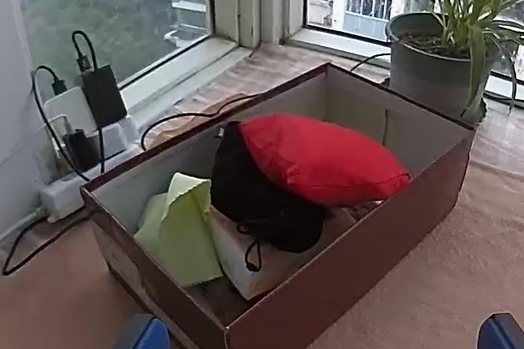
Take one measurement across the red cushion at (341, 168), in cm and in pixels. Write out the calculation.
Physical span ≈ 12.7 cm
Edge pixels: (242, 135), (400, 188)
Apparent span = √((400 - 242)² + (188 - 135)²) = 167 px
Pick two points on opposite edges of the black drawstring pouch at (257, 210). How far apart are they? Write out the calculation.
Physical span ≈ 9.1 cm
Edge pixels: (213, 167), (300, 252)
Apparent span = √((300 - 213)² + (252 - 167)²) = 122 px
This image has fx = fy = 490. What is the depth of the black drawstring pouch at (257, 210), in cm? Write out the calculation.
Distance from the camera = focal length · physical span / apparent span = 490 · 9.1 / 122 = 36.5 cm
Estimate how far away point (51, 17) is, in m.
0.48
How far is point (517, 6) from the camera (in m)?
0.64
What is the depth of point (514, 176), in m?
0.57
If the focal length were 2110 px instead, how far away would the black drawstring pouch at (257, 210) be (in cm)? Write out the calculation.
Distance from the camera = focal length · physical span / apparent span = 2110 · 9.1 / 122 = 157.4 cm
